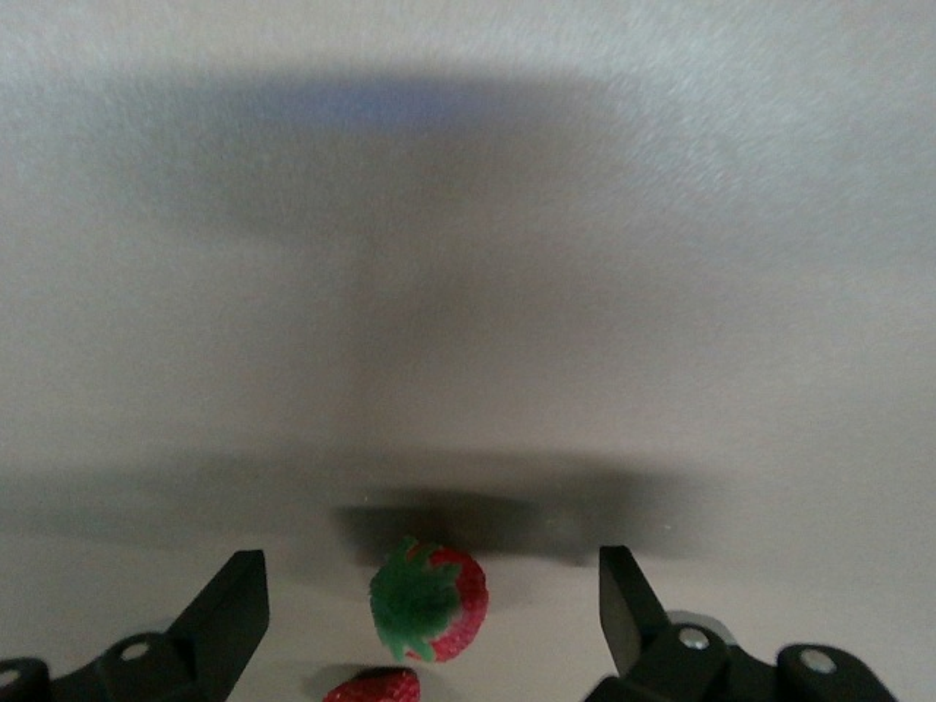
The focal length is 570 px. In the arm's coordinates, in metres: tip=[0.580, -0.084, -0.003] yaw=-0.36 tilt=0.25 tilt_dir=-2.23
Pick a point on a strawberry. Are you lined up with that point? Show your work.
Strawberry: pixel (427, 591)
Spot straight below the gripper: (434, 559)
Gap right in the image ~ 0.001 m
Gap up in the image ~ 0.005 m (measured in the arm's xy plane; from this camera angle, the point appears below the landing spot)
Image right, in the arm's axes = (cos(yaw), sin(yaw)) = (cos(-0.36), sin(-0.36)) = (0.936, -0.352)
Image up, in the arm's axes = (-sin(yaw), cos(yaw)) = (0.352, 0.936)
Move = gap right * image right + gap up * image up = 0.001 * (0.936, -0.352) + 0.005 * (0.352, 0.936) = (0.003, 0.004) m
Goal = tip + move = (0.580, -0.084) + (0.003, 0.004) = (0.583, -0.080) m
Distance to move = sqrt(0.003**2 + 0.004**2) = 0.005 m
Lined up (within 0.02 m)? 0.005 < 0.02, so yes
